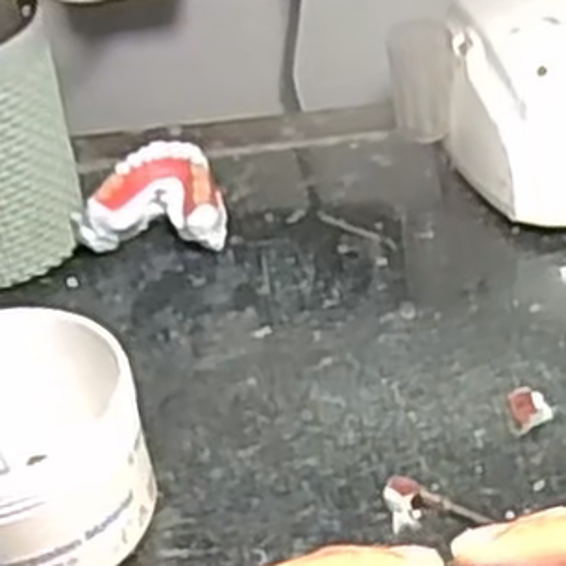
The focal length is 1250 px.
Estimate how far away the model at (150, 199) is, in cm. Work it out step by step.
Opposite edges: (74, 221), (228, 221)
Physical size ≈ 7.1 cm
Apparent size = 228 - 74 = 154 px
Depth = focal length * physical size / apparent size = 1250 * 7.1 / 154 = 57.6 cm
